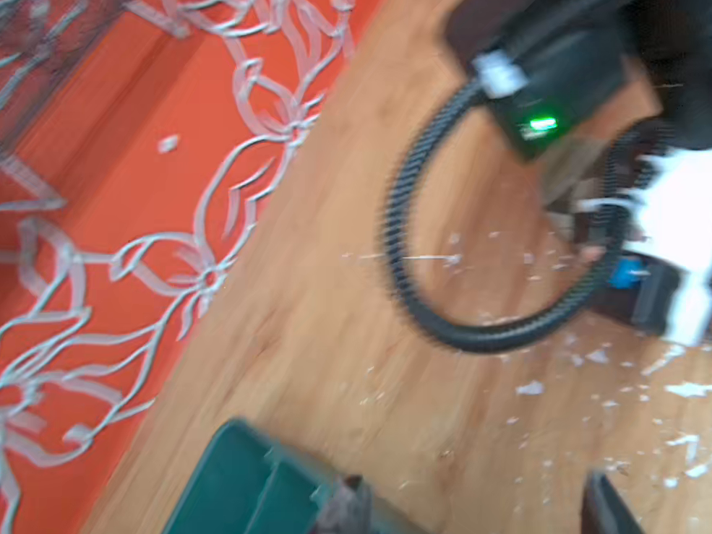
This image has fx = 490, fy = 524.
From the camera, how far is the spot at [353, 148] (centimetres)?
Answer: About 63.6 cm.
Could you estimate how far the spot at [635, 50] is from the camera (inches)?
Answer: About 7.4 in.
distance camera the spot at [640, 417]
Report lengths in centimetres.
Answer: About 28.1 cm.
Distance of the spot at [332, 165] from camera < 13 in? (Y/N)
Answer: N.
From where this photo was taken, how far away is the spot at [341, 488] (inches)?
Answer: About 3.8 in.
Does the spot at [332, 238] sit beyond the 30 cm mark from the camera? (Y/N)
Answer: Y.
